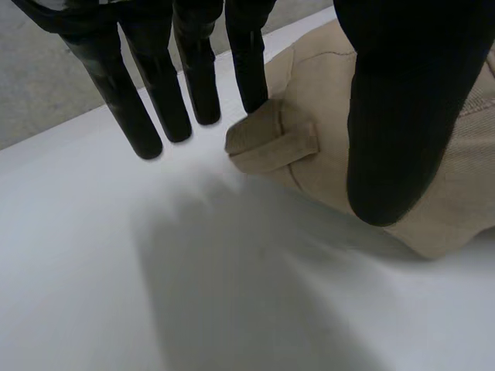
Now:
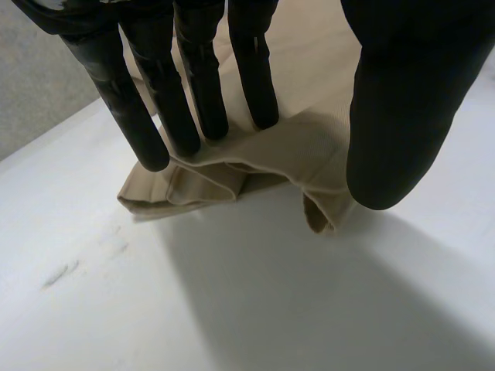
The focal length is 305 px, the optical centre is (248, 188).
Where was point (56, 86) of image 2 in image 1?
[39, 90]
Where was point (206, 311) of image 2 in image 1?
out of view
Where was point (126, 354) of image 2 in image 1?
out of view
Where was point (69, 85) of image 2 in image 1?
[56, 91]
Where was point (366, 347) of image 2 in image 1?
out of view
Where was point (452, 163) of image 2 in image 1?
out of view
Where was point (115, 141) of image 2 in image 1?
[98, 207]
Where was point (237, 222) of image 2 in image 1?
out of view
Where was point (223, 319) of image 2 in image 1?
out of view
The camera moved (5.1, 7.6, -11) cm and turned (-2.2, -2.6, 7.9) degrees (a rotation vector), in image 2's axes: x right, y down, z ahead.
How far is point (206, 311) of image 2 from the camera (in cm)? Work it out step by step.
Same point in image 1: out of view, so can't triangulate
Estimated depth ≈ 13.0 cm
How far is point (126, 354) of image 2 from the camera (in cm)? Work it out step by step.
Same point in image 1: out of view, so can't triangulate
Estimated depth ≈ 13.1 cm
